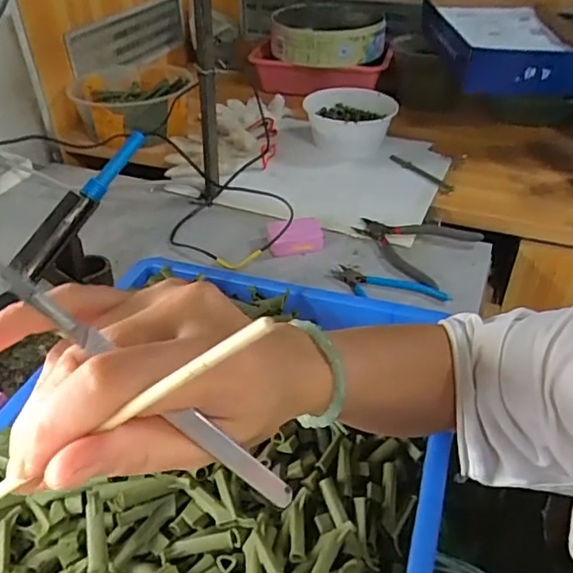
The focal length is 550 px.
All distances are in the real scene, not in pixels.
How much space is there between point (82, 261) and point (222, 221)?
0.239 metres

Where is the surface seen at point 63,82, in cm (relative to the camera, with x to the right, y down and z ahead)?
(-45.9, -42.0, 112.7)

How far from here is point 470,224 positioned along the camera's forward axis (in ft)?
2.787

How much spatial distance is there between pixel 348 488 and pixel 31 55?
41.27 inches

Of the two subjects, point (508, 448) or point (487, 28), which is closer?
point (508, 448)

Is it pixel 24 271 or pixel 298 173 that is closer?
pixel 24 271

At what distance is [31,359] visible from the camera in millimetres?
630

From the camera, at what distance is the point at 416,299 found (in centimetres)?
70.4

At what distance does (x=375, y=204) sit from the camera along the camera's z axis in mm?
896

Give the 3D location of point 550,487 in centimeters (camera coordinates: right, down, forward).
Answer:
(19.3, 14.7, 39.9)

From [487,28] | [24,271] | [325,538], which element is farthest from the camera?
[487,28]

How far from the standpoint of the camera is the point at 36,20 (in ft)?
3.454

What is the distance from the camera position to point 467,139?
1081 millimetres

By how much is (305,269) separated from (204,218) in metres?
0.202

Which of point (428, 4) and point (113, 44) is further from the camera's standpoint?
point (113, 44)

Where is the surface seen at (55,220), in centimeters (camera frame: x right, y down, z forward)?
(-28.8, -8.3, 68.2)

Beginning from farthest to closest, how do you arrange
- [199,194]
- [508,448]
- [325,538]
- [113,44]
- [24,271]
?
[113,44], [199,194], [24,271], [508,448], [325,538]

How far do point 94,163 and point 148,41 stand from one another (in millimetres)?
489

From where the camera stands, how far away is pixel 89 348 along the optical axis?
183 mm

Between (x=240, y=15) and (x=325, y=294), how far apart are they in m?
1.462

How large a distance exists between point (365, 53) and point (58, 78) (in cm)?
63.3

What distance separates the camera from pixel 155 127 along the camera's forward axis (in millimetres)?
1102

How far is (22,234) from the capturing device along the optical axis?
0.979 m
